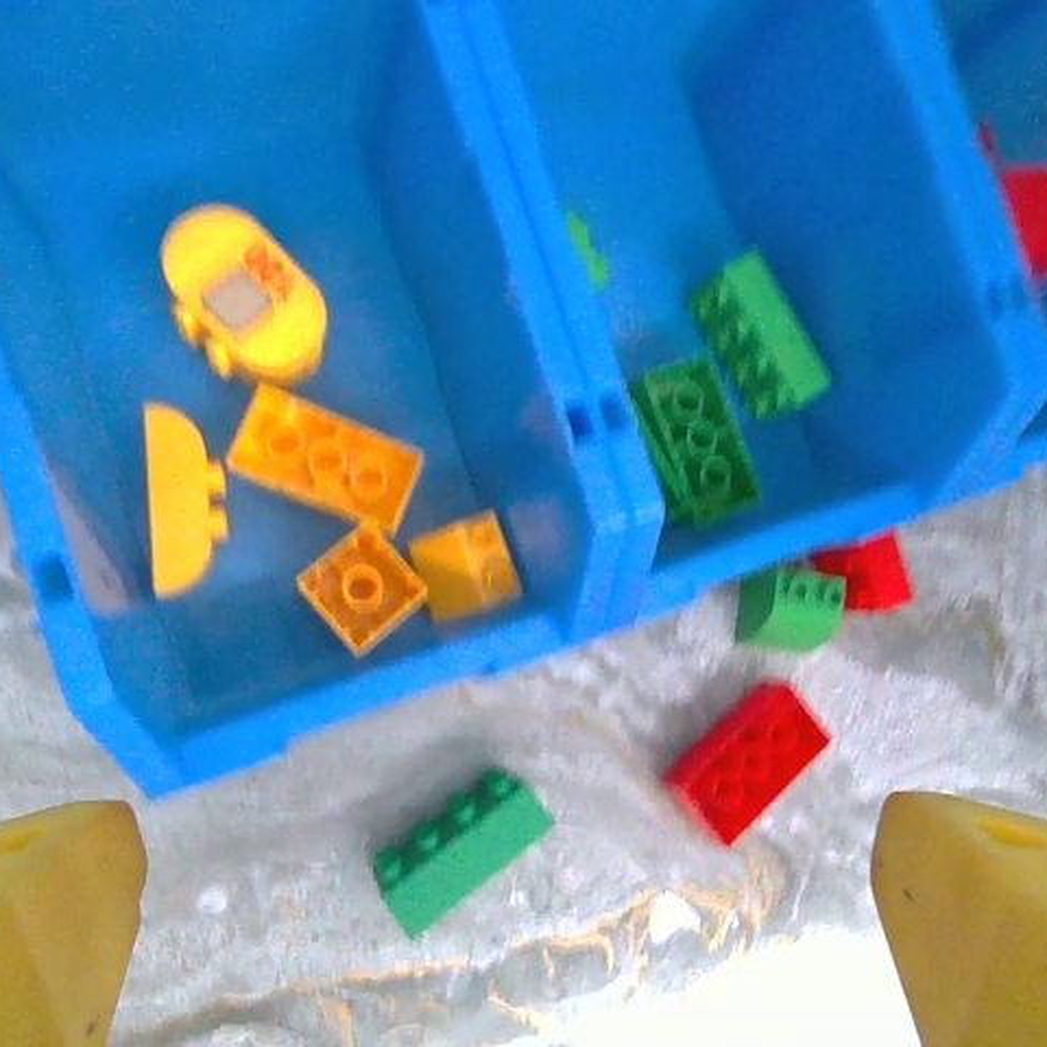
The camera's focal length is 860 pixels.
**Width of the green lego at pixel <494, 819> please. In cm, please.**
Roughly 3cm.

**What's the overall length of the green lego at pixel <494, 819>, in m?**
I'd put the green lego at pixel <494, 819> at 0.06m.

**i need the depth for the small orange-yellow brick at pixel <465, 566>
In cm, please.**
Close to 31cm.

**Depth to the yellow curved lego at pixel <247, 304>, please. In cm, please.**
Estimated at 30cm.

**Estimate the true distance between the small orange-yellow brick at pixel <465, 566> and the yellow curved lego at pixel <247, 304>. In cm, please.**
12cm

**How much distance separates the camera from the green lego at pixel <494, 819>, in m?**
That's 0.30m.

